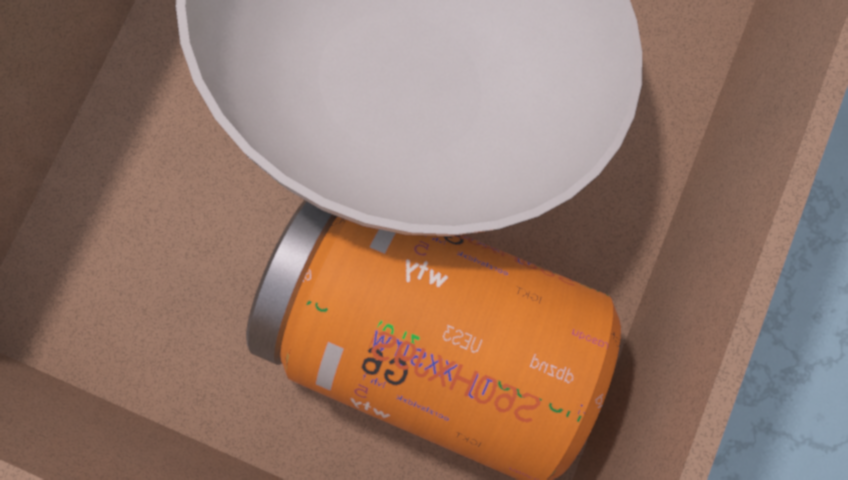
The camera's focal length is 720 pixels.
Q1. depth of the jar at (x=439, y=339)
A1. 25.6 cm

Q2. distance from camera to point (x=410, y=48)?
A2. 32.6 cm

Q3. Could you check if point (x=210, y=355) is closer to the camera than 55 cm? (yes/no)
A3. yes

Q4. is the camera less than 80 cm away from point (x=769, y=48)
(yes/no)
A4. yes

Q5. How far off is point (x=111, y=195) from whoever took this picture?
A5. 34.7 cm

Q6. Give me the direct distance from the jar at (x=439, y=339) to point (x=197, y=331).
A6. 13.8 cm

